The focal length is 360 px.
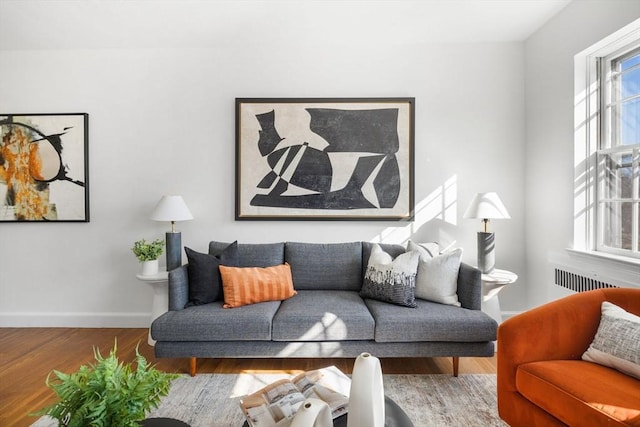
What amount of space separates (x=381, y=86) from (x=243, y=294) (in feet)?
7.54

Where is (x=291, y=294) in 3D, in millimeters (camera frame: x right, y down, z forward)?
(-225, 639, 2875)

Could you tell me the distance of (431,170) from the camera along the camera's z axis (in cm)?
350

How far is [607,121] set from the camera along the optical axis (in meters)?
2.72

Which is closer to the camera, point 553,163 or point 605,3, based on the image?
point 605,3

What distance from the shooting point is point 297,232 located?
353 centimetres

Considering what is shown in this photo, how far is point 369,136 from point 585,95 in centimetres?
170

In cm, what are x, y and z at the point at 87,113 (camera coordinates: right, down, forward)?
(-226, -97, 355)

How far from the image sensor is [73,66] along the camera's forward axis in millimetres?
3557

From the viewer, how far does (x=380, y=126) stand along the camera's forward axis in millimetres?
3465

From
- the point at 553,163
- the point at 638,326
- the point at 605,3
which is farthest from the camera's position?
the point at 553,163

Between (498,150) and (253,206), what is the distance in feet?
7.88

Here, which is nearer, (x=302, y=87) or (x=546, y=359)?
(x=546, y=359)

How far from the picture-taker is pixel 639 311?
1.87m

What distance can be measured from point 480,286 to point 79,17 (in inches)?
150

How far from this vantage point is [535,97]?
10.9ft

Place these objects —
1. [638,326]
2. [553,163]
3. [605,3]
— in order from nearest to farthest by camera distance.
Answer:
[638,326] < [605,3] < [553,163]

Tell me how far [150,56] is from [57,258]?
218cm

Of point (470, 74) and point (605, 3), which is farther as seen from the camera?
point (470, 74)

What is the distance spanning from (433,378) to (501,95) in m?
2.64

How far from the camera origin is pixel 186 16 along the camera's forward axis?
2.98 metres

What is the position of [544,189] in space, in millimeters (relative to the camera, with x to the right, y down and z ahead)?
(1968, -210, 3197)

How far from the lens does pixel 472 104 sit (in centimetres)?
349
